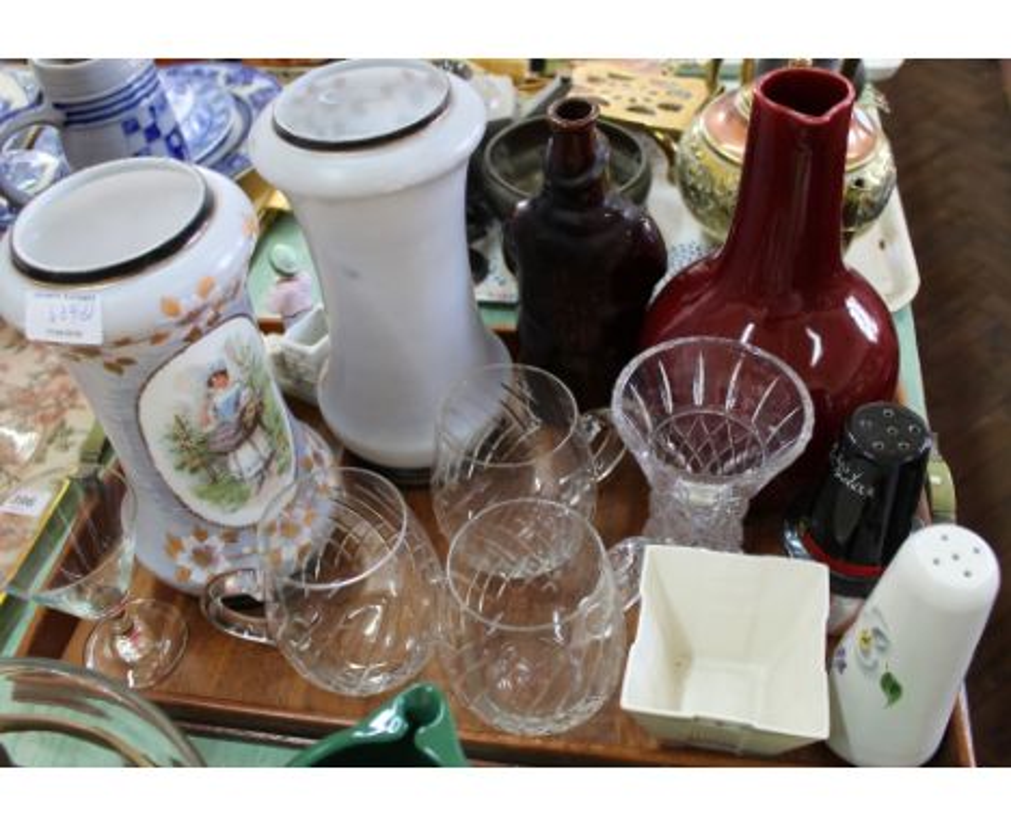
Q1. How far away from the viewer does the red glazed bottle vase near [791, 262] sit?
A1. about 78.5cm

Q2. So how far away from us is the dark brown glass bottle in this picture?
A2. about 83.4cm

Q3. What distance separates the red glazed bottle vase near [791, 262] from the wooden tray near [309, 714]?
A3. about 35.8cm

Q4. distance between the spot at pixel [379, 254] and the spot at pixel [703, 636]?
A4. about 27.8cm

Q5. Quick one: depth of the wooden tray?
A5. about 78.7cm

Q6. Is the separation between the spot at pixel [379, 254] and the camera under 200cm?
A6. yes

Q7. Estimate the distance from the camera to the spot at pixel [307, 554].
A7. about 81.3cm

